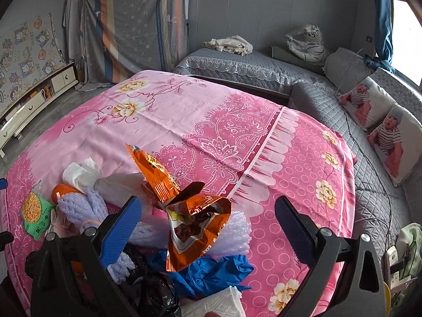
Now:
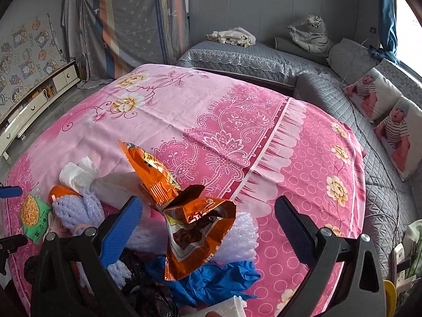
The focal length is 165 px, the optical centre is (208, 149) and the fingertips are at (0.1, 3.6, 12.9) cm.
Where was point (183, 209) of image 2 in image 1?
[186, 203]
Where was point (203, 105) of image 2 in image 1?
[201, 113]
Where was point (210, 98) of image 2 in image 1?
[207, 106]
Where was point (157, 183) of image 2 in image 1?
[160, 183]
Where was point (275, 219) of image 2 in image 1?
[267, 219]
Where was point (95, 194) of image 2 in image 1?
[99, 192]
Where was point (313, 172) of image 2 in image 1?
[303, 177]
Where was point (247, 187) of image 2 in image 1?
[241, 189]
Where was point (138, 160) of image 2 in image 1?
[143, 162]
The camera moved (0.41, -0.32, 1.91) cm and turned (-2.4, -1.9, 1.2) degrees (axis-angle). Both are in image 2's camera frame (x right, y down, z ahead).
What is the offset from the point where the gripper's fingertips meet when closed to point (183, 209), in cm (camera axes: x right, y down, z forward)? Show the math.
Match in image 1: (186, 203)
Lens distortion: too large to triangulate
Estimated depth ≈ 10.1 cm
Right of the camera ≈ -1.7 cm
Down from the camera ≈ 3.9 cm
From the fingertips = (right, down, depth) - fingertips = (-1.7, 3.9, 10.1) - (0.1, 3.6, 12.9) = (-1.8, 0.3, -2.8) cm
Would the fingertips close on that exact spot? maybe
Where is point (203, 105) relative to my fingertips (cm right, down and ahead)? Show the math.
Match in image 1: (201, 113)
Lens distortion: small
Without the rotation = (201, 113) rotated by (2.4, 1.9, -1.2) degrees = (206, 106)
Disparity in x = 206 - 203 = 3 px, too small to triangulate
Estimated depth ≈ 32.7 cm
Right of the camera ≈ -1.1 cm
Down from the camera ≈ -9.0 cm
From the fingertips = (right, down, depth) - fingertips = (-1.1, -9.0, 32.7) - (0.1, 3.6, 12.9) = (-1.2, -12.6, 19.8) cm
Would the fingertips close on that exact spot? no
